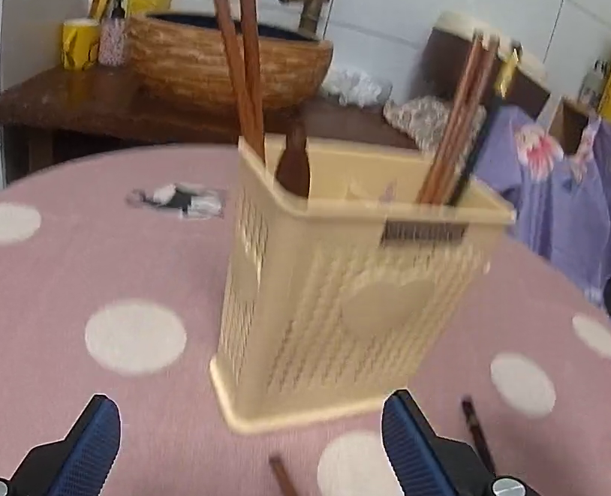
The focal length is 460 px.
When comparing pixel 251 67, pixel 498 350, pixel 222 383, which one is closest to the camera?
pixel 251 67

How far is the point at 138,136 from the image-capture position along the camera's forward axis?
66.6 centimetres

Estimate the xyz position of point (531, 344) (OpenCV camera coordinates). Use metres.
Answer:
(0.226, 0.090, 0.411)

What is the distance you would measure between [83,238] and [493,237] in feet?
1.078

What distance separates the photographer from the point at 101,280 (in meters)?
0.335

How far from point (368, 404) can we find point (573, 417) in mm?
204

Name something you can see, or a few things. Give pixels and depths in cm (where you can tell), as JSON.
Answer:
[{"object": "woven basin", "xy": [228, 65]}, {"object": "cream plastic utensil holder", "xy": [348, 302], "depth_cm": 21.6}, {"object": "dark chopstick", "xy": [480, 440]}]

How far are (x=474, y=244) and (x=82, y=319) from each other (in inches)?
10.19

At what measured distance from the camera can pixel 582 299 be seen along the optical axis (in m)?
0.525

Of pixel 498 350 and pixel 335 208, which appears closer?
pixel 335 208

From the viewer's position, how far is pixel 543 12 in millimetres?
995

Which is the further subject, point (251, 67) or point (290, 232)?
point (251, 67)

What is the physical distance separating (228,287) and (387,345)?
0.317 feet

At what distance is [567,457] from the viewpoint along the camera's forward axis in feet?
0.969

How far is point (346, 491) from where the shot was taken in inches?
9.35

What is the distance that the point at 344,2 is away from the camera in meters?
0.992

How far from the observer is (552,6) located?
38.73 inches

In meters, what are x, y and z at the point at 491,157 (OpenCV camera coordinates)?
(0.313, -0.152, 0.719)
